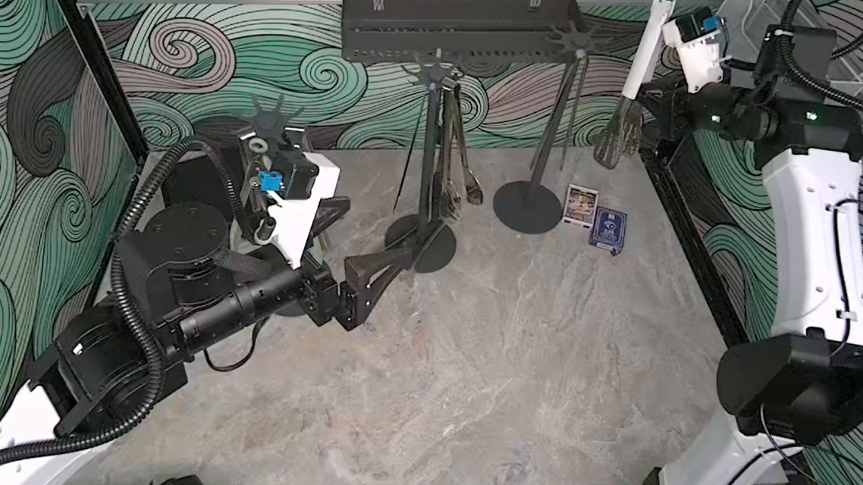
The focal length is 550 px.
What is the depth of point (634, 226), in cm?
110.9
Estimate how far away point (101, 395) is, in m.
0.370
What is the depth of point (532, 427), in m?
0.856
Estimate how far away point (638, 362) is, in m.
0.923
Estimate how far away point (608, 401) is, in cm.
88.4
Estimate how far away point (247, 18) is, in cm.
104.1
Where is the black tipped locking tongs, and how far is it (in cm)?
(450, 96), 75.3 cm
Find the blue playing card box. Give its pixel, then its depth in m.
(608, 229), 1.077 m
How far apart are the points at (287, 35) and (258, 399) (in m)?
0.663
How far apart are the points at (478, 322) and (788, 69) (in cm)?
59.1
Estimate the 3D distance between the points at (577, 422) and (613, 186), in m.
0.526
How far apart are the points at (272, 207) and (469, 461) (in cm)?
58.9
